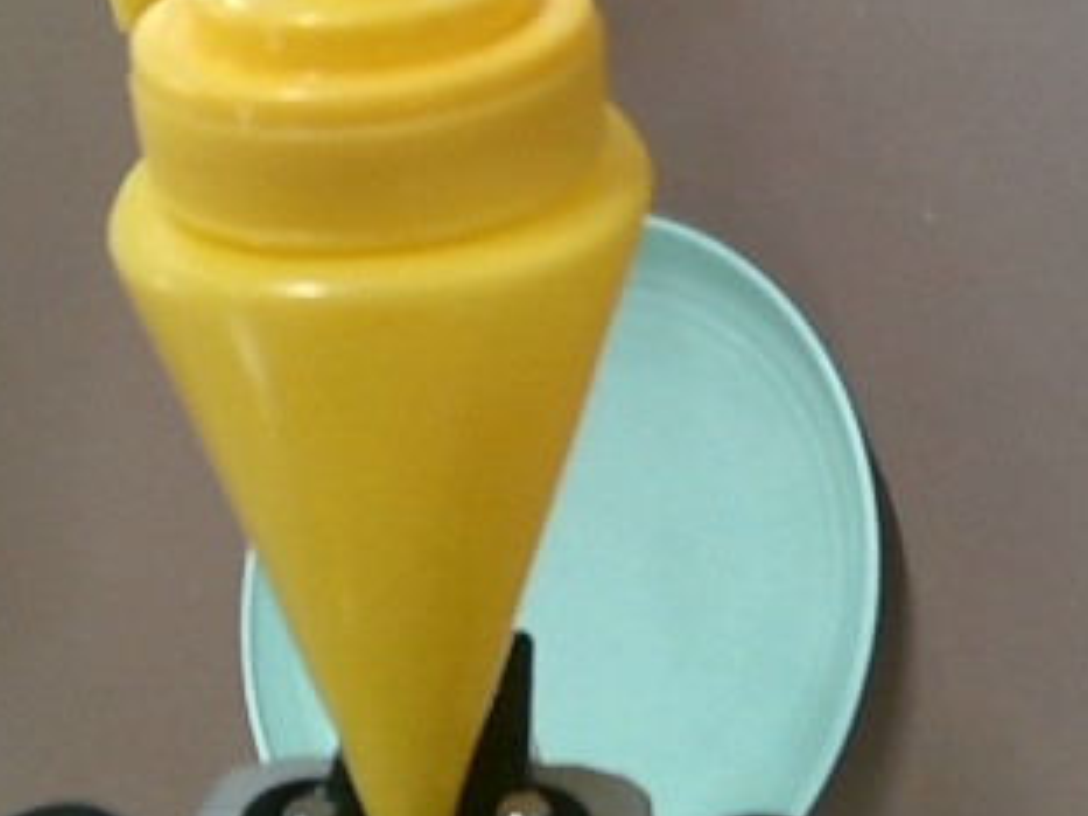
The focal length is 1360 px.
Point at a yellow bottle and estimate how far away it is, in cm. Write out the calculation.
Position in the image: (379, 211)
Endpoints: (171, 378), (646, 208)
Apparent size = sqrt((646 - 171)^2 + (378 - 208)^2) = 505 px
Actual size ≈ 4.3 cm
Distance = focal length * actual size / apparent size = 1360 * 4.3 / 505 = 11.6 cm
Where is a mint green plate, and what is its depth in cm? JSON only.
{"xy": [704, 579], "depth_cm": 35.1}
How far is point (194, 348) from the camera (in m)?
0.111
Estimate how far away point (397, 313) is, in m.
0.106
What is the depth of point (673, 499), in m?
0.364
